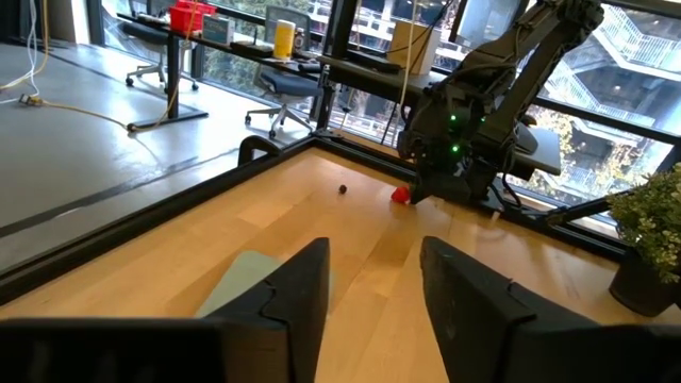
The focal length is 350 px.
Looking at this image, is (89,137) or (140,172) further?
(89,137)

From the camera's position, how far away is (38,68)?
10.080ft

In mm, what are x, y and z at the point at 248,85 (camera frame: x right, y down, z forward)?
(-967, -1110, 3487)

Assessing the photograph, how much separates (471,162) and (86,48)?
4790mm

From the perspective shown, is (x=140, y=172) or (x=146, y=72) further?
(x=146, y=72)

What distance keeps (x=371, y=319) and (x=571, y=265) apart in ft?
1.401

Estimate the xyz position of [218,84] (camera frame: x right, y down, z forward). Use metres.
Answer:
(-1.303, -1.151, 3.574)

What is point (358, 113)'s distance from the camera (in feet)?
10.318

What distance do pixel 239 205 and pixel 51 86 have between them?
331.0 centimetres

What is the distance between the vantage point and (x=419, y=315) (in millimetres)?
399

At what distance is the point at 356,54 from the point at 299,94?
198.3 centimetres

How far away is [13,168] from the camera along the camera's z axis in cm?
174.5

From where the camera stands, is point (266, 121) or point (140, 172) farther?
point (266, 121)

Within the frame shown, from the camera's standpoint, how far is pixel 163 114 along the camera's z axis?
9.318ft

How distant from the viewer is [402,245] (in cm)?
52.2

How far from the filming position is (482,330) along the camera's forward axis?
2.60 inches

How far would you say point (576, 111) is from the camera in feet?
9.607

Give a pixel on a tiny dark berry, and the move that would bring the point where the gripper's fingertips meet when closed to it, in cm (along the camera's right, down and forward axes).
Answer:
(343,190), offset (-1.1, -2.6, 51.4)
